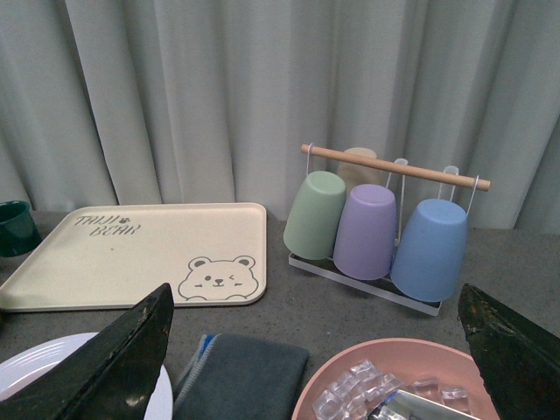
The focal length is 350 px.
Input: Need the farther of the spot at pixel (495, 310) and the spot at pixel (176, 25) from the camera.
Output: The spot at pixel (176, 25).
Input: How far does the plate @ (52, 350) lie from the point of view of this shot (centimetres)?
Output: 38.6 cm.
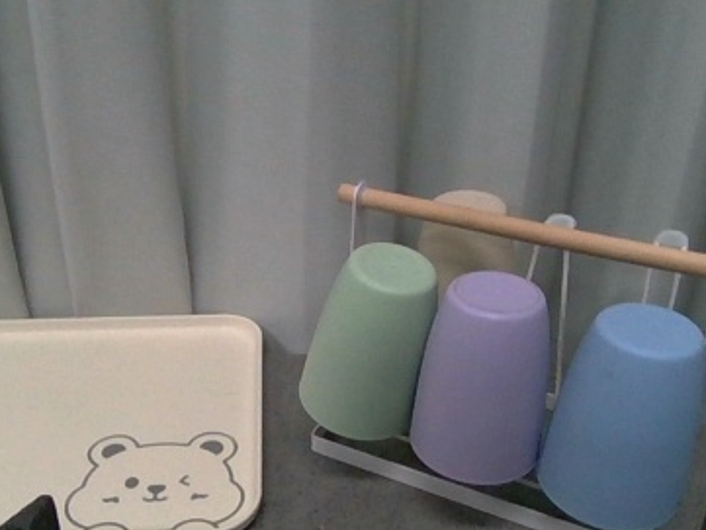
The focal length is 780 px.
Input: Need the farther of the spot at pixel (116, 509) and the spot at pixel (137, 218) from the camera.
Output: The spot at pixel (137, 218).
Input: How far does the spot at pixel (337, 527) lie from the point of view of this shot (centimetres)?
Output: 47.5 cm.
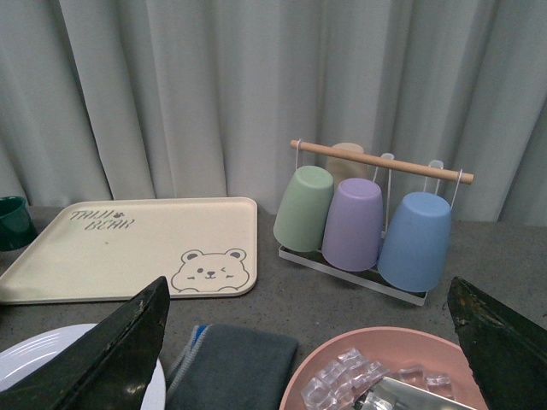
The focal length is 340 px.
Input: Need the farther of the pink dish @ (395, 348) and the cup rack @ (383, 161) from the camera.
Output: The cup rack.
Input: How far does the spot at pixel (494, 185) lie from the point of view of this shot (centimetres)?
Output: 61.6 cm.
